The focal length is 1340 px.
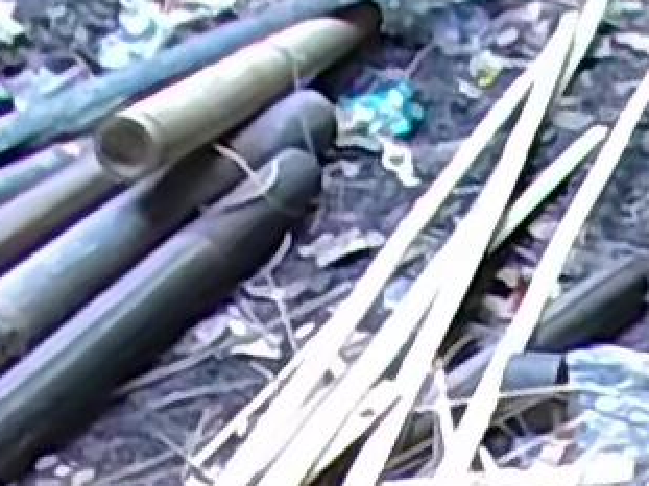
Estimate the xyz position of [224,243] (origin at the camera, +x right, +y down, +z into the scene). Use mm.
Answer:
(-100, 1, 1377)

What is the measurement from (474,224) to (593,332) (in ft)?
0.918

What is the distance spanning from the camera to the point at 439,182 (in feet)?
5.000

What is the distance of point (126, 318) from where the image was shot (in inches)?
50.83

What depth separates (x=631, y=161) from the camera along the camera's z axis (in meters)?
1.514

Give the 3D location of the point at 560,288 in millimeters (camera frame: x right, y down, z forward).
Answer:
(228, 44, 1282)

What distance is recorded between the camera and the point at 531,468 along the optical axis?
1000 millimetres

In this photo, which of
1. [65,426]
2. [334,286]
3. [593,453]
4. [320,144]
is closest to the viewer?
[593,453]

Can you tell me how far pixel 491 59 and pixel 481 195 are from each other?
47.9cm

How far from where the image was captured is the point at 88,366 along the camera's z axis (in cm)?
124.3

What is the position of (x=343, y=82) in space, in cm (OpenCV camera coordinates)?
(2.5, -20.2, 171.0)

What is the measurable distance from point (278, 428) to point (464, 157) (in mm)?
571

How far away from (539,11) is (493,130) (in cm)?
47.7

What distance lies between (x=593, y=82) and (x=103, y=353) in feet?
2.602

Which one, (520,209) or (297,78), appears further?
(297,78)

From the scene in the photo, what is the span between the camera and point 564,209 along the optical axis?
146.2 centimetres

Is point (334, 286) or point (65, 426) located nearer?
point (65, 426)

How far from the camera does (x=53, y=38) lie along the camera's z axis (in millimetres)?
1902

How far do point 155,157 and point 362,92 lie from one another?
427 mm

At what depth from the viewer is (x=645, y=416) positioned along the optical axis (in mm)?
1074

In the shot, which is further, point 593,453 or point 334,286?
point 334,286

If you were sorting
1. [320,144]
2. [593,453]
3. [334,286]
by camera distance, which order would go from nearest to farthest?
1. [593,453]
2. [334,286]
3. [320,144]

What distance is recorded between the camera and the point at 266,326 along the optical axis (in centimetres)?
131.4
